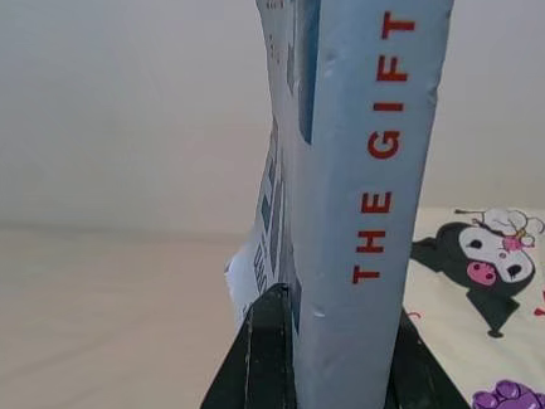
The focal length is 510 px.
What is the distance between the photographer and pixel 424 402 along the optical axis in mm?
67

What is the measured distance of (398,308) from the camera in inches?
2.44

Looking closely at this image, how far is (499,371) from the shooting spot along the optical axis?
57.2 centimetres

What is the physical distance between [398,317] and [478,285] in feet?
2.337

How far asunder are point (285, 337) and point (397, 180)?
1.21 inches

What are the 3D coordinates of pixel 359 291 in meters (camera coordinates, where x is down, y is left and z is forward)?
(0.010, -0.010, 0.061)

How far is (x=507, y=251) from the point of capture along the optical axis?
754 mm

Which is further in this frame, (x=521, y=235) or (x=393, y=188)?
(x=521, y=235)

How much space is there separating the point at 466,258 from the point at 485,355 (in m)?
0.187

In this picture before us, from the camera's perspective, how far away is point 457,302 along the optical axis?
2.254 ft

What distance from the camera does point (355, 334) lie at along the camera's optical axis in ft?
0.204

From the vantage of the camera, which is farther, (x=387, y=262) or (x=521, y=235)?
(x=521, y=235)

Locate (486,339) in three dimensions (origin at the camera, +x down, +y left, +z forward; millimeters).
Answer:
(167, -265, 625)

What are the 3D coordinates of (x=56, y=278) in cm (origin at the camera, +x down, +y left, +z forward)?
(13.3, 38.8, 90.0)

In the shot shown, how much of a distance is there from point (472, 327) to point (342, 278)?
65.2 centimetres

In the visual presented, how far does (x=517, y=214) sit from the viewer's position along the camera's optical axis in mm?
810

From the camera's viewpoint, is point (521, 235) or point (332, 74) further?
point (521, 235)

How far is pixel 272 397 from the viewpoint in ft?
0.217

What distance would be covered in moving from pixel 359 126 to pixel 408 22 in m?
0.012

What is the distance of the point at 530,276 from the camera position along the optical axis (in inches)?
28.17
